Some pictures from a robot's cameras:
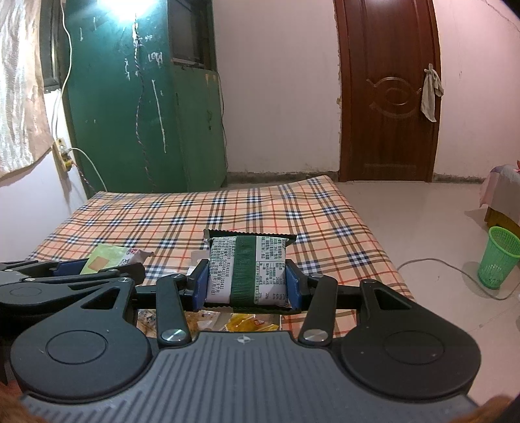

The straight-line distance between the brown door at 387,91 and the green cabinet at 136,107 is 164.1 cm.
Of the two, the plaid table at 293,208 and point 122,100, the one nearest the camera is the plaid table at 293,208.
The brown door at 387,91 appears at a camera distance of 140.4 cm.
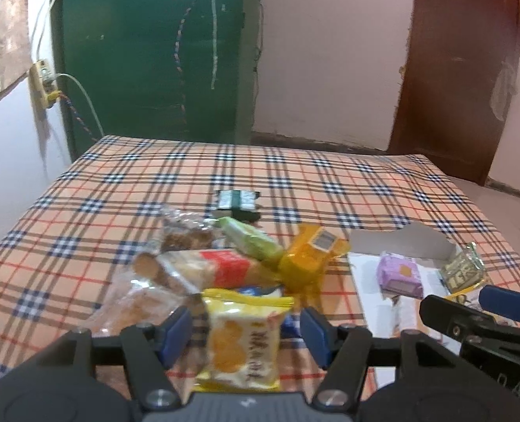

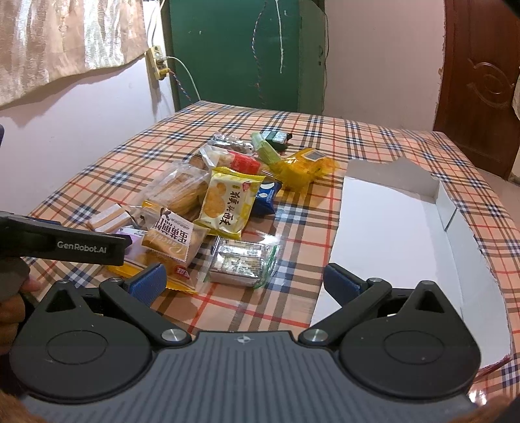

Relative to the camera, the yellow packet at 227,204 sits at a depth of 27.1 cm.
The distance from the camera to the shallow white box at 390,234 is 25.4 cm.
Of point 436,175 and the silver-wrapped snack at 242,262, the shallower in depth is the silver-wrapped snack at 242,262.
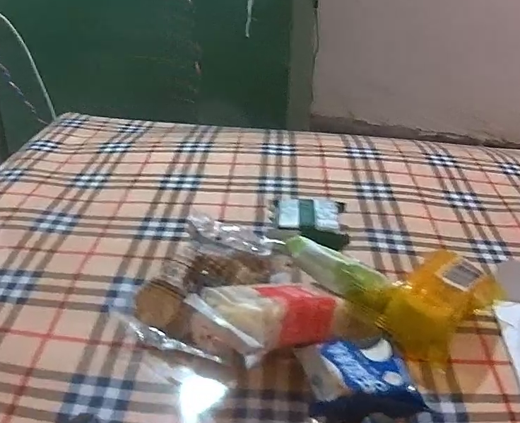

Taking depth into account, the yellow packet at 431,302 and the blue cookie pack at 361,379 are 7.7 cm apart.
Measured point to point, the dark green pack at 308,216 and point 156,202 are 15.2 cm apart.
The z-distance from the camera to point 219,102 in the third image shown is 96.4 cm.
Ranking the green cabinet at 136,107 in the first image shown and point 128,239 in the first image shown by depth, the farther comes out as the green cabinet at 136,107 in the first image shown.
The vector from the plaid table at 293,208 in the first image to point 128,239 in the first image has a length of 42.4 cm.
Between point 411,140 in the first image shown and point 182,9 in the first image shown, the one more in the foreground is point 182,9 in the first image shown.
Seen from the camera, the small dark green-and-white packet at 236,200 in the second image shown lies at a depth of 39.8 cm.
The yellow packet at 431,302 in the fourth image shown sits 30.7 cm from the camera.
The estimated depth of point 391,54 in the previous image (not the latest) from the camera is 111.7 cm.
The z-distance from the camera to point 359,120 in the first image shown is 154.1 cm.
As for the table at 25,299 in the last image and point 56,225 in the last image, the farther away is point 56,225 in the last image.
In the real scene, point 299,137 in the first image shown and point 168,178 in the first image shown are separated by 105.9 cm, point to point.
